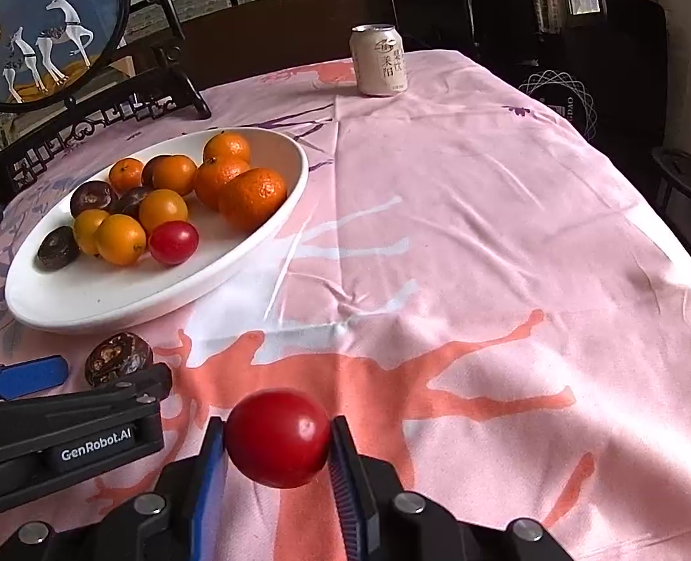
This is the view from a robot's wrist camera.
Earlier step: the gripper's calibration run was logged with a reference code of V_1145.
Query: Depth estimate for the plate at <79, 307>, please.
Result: approx. 0.232 m
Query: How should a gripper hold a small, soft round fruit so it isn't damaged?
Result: Gently, with light even pressure
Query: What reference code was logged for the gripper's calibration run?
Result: The calibration run was logged with reference code V_1145.
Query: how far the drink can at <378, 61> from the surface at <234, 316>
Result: approx. 0.374 m
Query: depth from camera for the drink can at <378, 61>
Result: approx. 0.431 m
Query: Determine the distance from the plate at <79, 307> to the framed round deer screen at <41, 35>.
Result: approx. 0.494 m
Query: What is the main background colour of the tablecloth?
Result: Pink
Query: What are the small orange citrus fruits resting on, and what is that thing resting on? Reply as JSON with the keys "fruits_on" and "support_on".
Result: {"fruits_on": "white plate", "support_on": "tablecloth"}
